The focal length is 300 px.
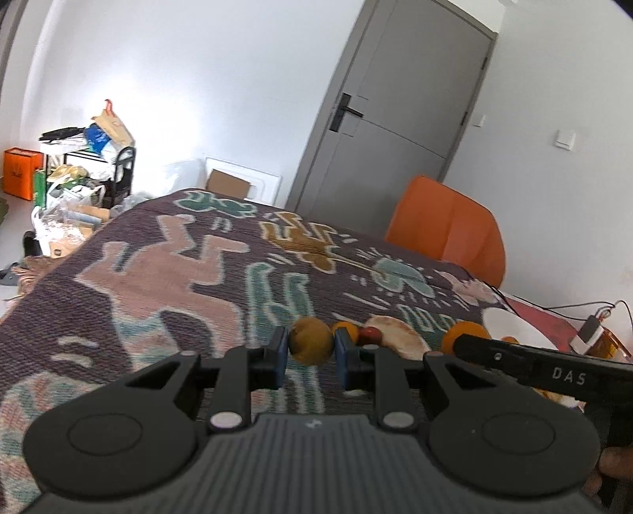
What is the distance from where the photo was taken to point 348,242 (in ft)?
1.646

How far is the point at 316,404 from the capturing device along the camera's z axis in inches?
7.79

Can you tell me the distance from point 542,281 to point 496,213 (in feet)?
1.517

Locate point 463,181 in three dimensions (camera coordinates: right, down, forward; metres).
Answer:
(0.883, -0.485, 1.521)

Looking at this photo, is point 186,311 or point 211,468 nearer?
point 211,468

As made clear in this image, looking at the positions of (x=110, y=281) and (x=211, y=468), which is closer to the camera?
(x=211, y=468)

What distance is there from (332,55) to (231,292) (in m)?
1.610

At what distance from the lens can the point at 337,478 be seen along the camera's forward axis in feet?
0.141

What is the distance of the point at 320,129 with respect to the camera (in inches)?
60.83

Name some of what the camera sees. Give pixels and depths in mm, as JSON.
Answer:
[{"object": "patterned blanket", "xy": [158, 276], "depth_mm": 249}, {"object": "small yellow-brown fruit", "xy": [311, 346], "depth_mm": 133}]

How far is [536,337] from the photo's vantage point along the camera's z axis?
0.370 metres

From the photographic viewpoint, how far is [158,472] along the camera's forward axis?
3.9cm

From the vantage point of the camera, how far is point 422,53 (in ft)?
4.376

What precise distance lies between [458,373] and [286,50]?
1.736 meters

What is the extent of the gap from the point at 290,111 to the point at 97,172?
1170 mm

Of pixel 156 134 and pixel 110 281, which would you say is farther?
pixel 156 134

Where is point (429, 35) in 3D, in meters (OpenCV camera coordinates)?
(0.705, -1.387, 1.274)

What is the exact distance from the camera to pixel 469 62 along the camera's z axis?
1.354 m
